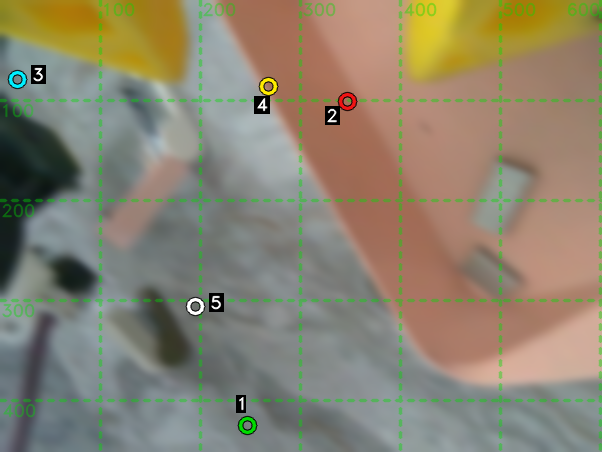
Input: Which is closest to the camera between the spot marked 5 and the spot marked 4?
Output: The closer one is the spot marked 4.
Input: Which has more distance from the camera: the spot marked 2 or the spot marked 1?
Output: The farther one is the spot marked 1.
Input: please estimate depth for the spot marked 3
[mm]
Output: About 351 millimeters from the camera.
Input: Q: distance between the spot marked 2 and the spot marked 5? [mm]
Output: I'd say 204 millimeters.
